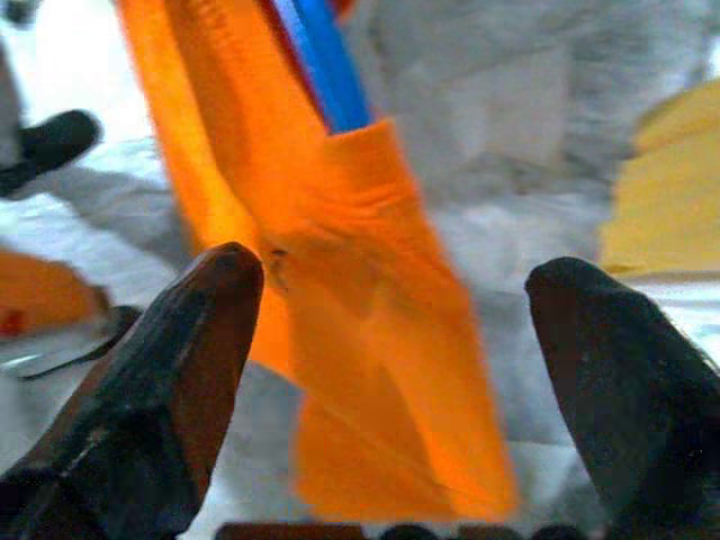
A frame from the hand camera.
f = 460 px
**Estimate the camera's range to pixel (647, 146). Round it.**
Estimated at 93 cm.

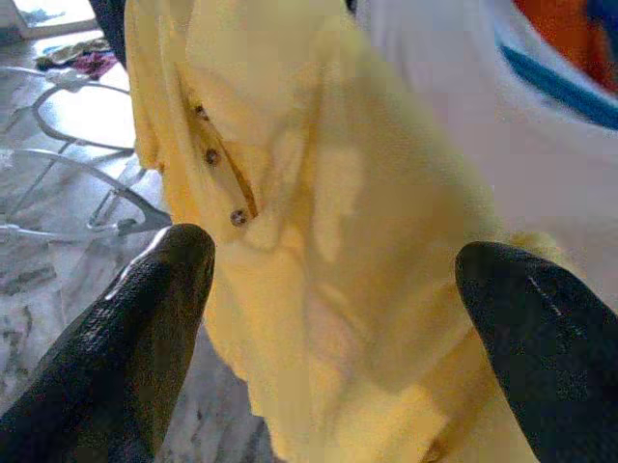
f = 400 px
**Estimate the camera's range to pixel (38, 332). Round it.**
Estimated at 89 cm.

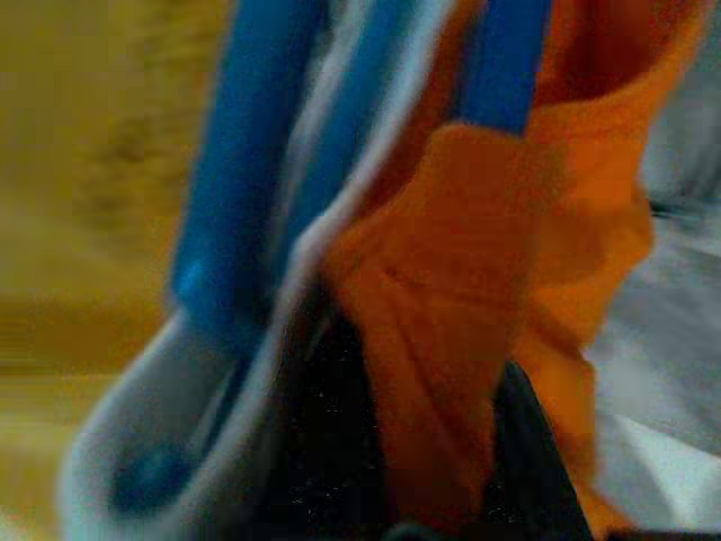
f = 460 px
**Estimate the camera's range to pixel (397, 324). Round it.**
Estimated at 6 cm.

